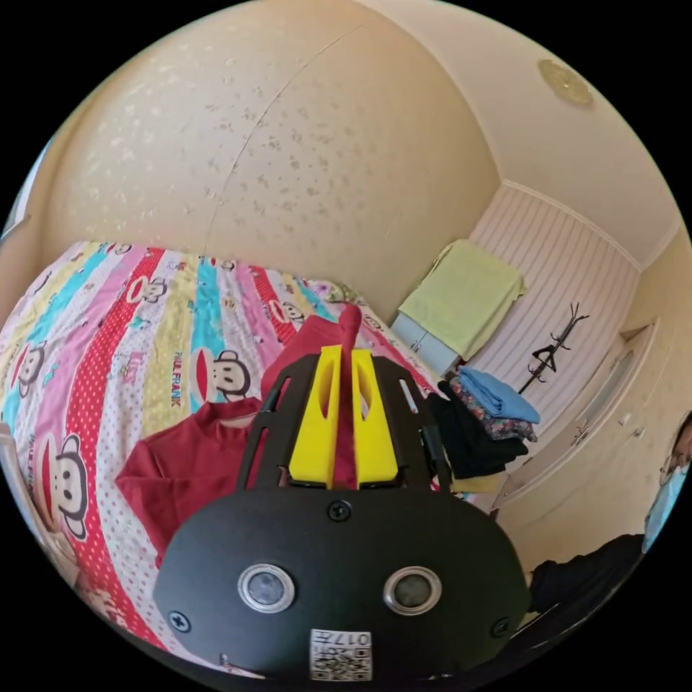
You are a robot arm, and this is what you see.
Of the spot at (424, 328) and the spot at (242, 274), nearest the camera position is the spot at (242, 274).
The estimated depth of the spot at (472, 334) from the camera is 202 cm.
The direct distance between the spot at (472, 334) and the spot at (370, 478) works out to 240 cm.
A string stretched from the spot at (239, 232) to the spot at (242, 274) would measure 31 cm.
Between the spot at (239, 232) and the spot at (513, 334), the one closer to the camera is the spot at (239, 232).
